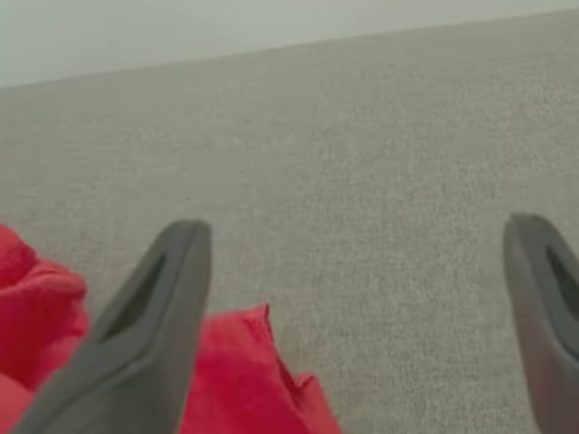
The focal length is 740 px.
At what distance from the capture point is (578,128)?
12.27 inches

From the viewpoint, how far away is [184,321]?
0.10 metres

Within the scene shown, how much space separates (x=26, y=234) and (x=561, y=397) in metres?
0.28

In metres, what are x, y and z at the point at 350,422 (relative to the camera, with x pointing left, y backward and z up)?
(-0.018, -0.212, -0.060)

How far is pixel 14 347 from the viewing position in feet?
0.75

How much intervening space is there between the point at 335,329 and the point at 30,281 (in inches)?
3.88

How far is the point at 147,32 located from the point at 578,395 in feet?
2.07

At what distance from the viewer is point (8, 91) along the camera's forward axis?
496 mm

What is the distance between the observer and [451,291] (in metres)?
0.24

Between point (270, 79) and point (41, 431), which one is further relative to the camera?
point (270, 79)

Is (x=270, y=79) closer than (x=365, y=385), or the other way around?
(x=365, y=385)

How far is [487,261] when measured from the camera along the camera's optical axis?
0.25m

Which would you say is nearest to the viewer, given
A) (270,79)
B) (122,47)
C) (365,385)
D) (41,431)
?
(41,431)

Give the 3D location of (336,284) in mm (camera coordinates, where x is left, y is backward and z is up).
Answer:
(-17, -258, -23)

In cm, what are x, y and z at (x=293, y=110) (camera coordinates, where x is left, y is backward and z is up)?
(-0.3, -37.9, 5.5)

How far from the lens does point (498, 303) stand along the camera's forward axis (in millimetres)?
235

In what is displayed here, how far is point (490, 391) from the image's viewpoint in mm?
210

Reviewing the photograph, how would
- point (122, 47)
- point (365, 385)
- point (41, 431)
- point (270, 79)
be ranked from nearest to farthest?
point (41, 431), point (365, 385), point (270, 79), point (122, 47)

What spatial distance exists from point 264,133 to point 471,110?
0.329 feet

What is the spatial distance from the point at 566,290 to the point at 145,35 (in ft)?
2.03

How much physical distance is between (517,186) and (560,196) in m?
0.02

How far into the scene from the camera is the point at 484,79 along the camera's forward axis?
0.37 meters
